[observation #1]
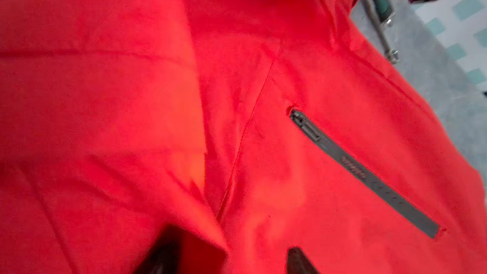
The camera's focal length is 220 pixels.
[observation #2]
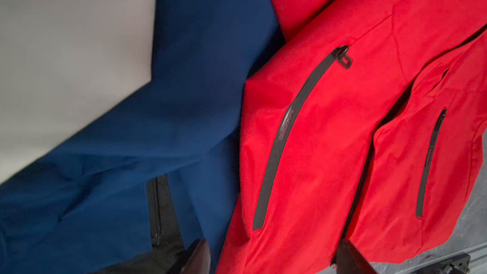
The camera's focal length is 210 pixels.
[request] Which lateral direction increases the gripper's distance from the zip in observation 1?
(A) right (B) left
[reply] B
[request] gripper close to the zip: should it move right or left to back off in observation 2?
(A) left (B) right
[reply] A
